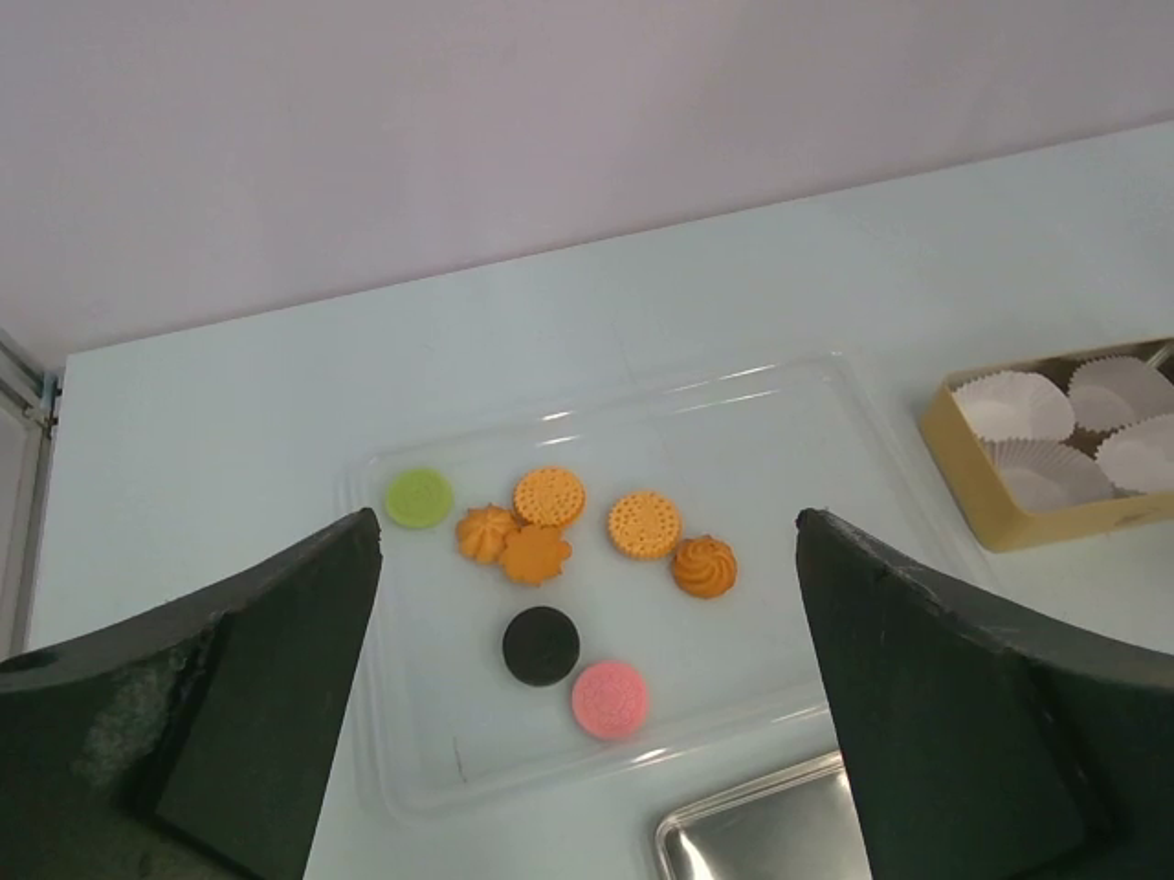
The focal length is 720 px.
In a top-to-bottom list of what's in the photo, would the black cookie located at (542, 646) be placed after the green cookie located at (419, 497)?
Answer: yes
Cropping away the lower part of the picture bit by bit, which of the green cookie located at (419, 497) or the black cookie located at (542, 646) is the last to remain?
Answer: the green cookie
